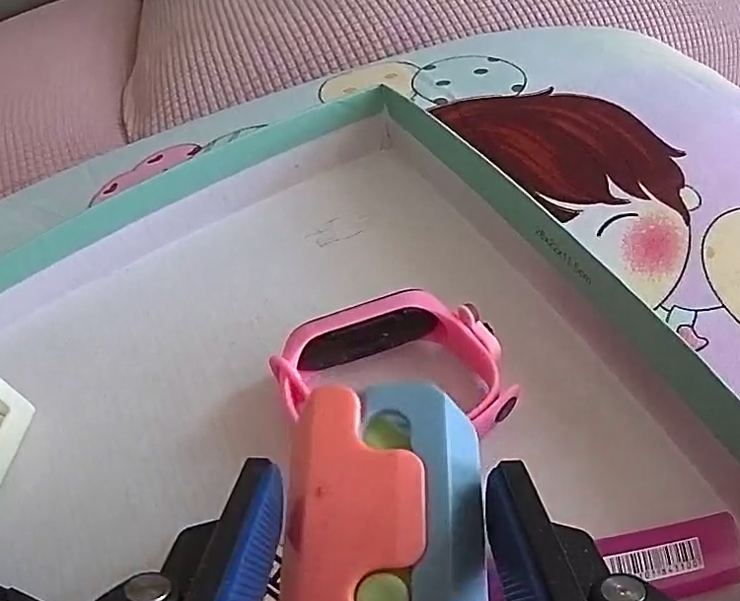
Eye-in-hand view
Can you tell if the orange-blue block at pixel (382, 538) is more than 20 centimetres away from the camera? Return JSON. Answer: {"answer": false}
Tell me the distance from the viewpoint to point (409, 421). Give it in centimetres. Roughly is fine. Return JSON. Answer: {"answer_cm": 13}
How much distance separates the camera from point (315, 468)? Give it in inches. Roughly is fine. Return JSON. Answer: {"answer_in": 5}
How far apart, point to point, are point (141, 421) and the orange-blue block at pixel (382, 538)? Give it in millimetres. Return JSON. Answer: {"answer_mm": 109}
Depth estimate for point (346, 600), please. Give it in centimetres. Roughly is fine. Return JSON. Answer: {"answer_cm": 10}
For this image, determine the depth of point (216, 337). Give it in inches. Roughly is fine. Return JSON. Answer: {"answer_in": 8}
